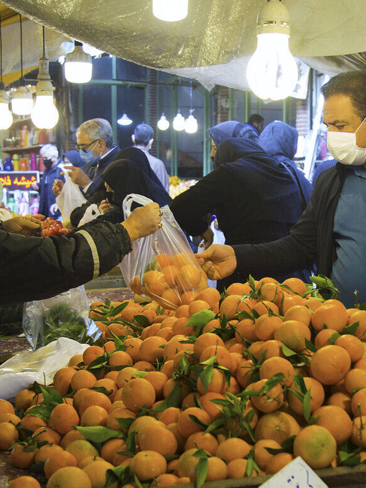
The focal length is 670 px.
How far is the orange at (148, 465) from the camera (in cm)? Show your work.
Edges: (129, 465), (167, 465)
True size ≈ 7.9 cm
Size in pixels = 167 - 129 = 38 px
Depth = focal length · true size / size in pixels = 670 · 7.9 / 38 = 139.3 cm
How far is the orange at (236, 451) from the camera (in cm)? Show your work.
Edges: (217, 449), (251, 449)
True size ≈ 7.4 cm
Size in pixels = 251 - 217 = 34 px
Depth = focal length · true size / size in pixels = 670 · 7.4 / 34 = 145.8 cm
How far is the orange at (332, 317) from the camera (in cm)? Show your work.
Edges: (311, 317), (348, 317)
True size ≈ 9.2 cm
Size in pixels = 348 - 311 = 37 px
Depth = focal length · true size / size in pixels = 670 · 9.2 / 37 = 166.6 cm
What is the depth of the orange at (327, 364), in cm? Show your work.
Edges: (309, 364), (350, 364)
True size ≈ 9.4 cm
Size in pixels = 350 - 309 = 41 px
Depth = focal length · true size / size in pixels = 670 · 9.4 / 41 = 153.6 cm
